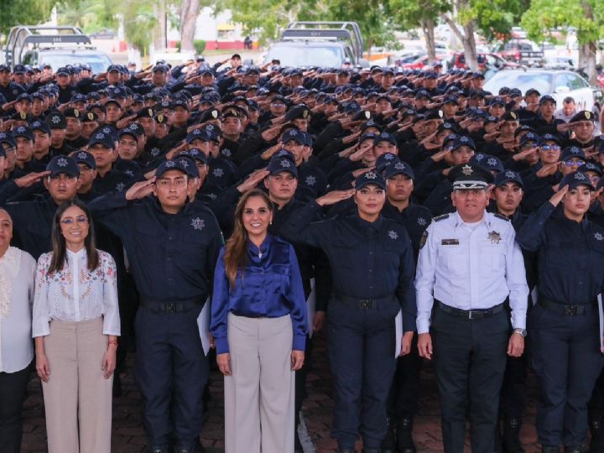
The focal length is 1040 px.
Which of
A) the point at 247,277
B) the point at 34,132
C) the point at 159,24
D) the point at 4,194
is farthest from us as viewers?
the point at 159,24

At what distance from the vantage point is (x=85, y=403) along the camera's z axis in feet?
20.5

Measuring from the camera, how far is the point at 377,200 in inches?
265

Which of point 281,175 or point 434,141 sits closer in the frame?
point 281,175

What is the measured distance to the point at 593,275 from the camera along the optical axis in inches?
263

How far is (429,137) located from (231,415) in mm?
5452

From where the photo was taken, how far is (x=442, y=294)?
21.9 ft

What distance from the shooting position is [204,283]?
666cm

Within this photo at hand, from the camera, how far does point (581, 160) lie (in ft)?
29.2

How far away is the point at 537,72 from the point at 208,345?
19.3 m

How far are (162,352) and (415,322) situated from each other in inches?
64.8

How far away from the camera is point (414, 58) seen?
169 ft

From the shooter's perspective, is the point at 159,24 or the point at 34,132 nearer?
the point at 34,132

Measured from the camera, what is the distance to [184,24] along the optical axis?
118 feet

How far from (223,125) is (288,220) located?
13.4 ft

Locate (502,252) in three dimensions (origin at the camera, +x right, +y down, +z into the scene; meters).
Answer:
(1.28, 0.17, 6.67)

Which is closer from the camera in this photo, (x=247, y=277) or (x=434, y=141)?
(x=247, y=277)

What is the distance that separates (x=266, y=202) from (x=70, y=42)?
20220 mm

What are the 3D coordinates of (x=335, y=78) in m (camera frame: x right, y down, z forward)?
(0.59, -2.65, 18.55)

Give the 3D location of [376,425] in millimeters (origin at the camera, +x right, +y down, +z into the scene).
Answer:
(481, 1292, 6738)

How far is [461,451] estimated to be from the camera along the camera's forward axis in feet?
22.1

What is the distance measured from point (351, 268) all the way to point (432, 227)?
1.94 ft

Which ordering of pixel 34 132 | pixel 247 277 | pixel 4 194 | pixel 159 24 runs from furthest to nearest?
pixel 159 24 > pixel 34 132 > pixel 4 194 > pixel 247 277
